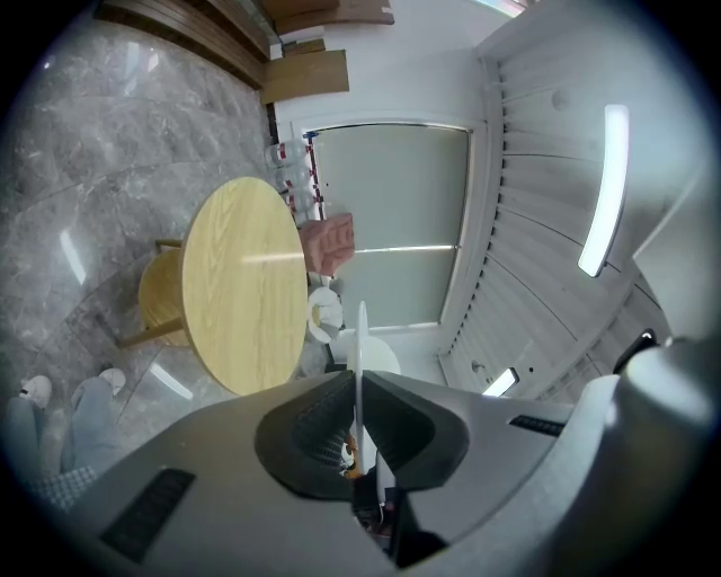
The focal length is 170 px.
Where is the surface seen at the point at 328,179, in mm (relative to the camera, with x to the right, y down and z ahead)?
(-338, -1273, 1745)

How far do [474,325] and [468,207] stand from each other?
6.360 feet

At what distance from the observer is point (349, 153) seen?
63.32 inches

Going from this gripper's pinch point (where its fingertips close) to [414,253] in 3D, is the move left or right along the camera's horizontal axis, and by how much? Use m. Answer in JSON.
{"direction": "right", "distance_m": 0.763}

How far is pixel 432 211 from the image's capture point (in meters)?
1.876

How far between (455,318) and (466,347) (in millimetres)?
704

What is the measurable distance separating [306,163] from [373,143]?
761 millimetres

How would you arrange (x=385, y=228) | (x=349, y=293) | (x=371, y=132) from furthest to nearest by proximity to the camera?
(x=349, y=293), (x=385, y=228), (x=371, y=132)

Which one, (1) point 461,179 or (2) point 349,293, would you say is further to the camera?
(2) point 349,293

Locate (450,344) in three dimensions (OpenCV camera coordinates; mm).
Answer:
(1855, 1100, 3078)

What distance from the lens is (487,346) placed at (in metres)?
2.372

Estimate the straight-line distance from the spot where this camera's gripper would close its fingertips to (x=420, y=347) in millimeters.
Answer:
3576

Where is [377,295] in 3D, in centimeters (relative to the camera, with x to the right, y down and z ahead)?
(32.7, 10.0, 271.7)

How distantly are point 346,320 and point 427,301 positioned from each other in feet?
4.624

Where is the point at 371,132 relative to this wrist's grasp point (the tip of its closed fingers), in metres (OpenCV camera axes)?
(0.139, -1.764, 1.337)

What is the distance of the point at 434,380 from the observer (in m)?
3.065

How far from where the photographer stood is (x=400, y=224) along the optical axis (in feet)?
6.700

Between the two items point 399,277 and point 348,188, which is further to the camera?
point 399,277

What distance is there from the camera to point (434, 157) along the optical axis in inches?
59.15

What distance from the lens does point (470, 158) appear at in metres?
1.410

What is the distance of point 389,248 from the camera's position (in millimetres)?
2248

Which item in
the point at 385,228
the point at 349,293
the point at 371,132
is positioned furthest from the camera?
the point at 349,293

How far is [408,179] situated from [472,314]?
7.626ft

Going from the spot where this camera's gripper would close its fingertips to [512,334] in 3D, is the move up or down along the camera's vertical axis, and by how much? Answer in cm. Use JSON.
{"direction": "down", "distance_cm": 59.4}

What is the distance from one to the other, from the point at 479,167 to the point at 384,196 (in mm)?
1182

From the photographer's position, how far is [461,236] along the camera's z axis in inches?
77.18

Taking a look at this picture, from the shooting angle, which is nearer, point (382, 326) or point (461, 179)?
point (461, 179)
